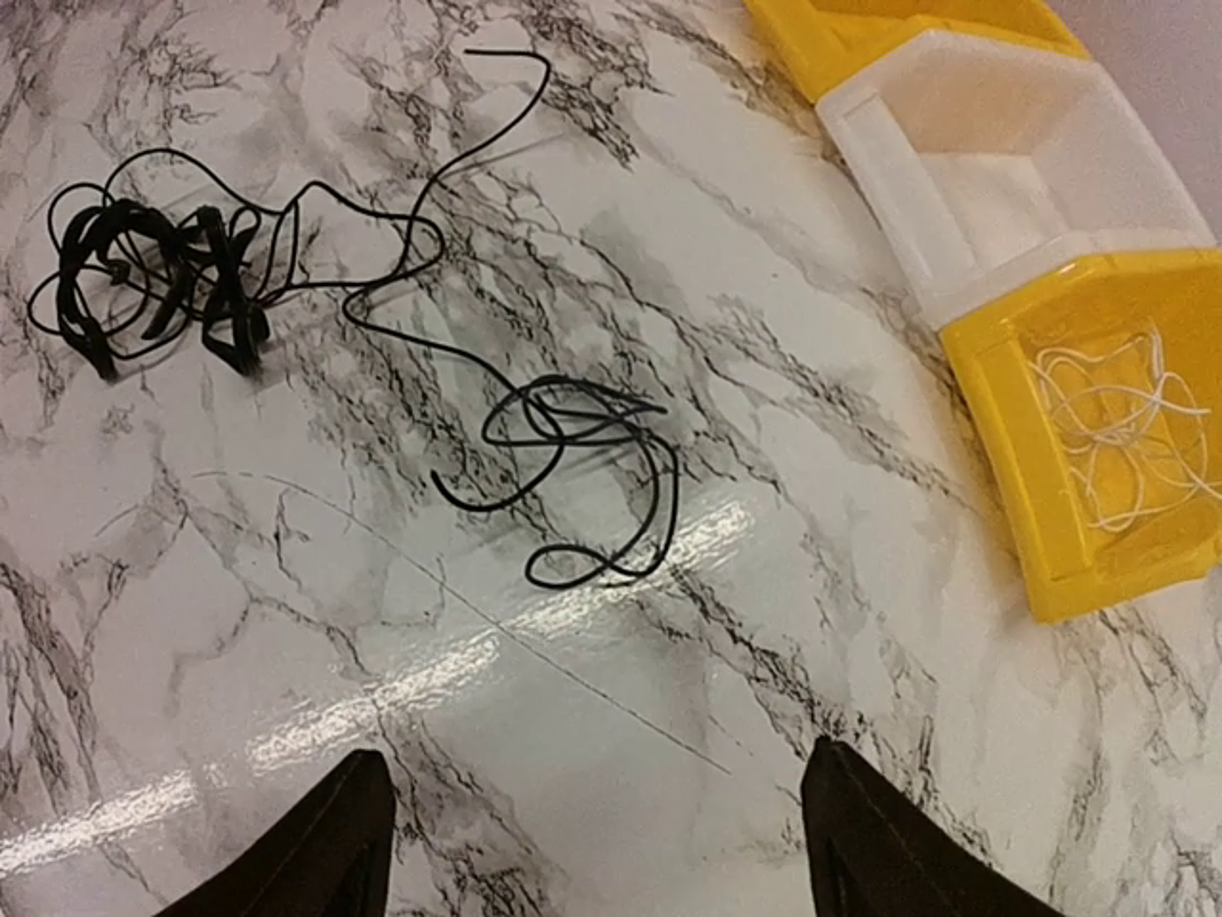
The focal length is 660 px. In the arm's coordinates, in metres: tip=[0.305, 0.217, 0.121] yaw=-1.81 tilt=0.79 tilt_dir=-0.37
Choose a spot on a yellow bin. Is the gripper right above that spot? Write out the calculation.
Yellow bin: at (825, 39)
Spot straight below the gripper: (555, 728)
Gap right in the picture ≈ 0.119 m
Gap up in the picture ≈ 0.283 m
Picture right, in the arm's axes = (cos(yaw), sin(yaw)) = (cos(-1.81), sin(-1.81)) = (-0.237, -0.972)
Picture up, in the arm's axes = (-sin(yaw), cos(yaw)) = (0.972, -0.237)
Move = gap right × picture right + gap up × picture up = 0.119 × (-0.237, -0.972) + 0.283 × (0.972, -0.237) = (0.247, -0.183) m
New position = tip + move = (0.305, 0.217) + (0.247, -0.183) = (0.552, 0.034) m
Distance to move = √(0.247² + (-0.183)²) = 0.307 m
Lined up (within 0.02 m)? 0.307 ≥ 0.02, so no
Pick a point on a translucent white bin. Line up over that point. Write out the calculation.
Translucent white bin: at (1003, 161)
Spot straight below the gripper: (555, 728)
Gap right in the picture ≈ 0.253 m
Gap up in the picture ≈ 0.273 m
Picture right, in the arm's axes = (cos(yaw), sin(yaw)) = (cos(-1.81), sin(-1.81)) = (-0.237, -0.972)
Picture up, in the arm's axes = (-sin(yaw), cos(yaw)) = (0.972, -0.237)
Move = gap right × picture right + gap up × picture up = 0.253 × (-0.237, -0.972) + 0.273 × (0.972, -0.237) = (0.205, -0.311) m
New position = tip + move = (0.305, 0.217) + (0.205, -0.311) = (0.510, -0.094) m
Distance to move = √(0.205² + (-0.311)²) = 0.372 m
Already lined up (within 0.02 m)? 0.372 ≥ 0.02, so no
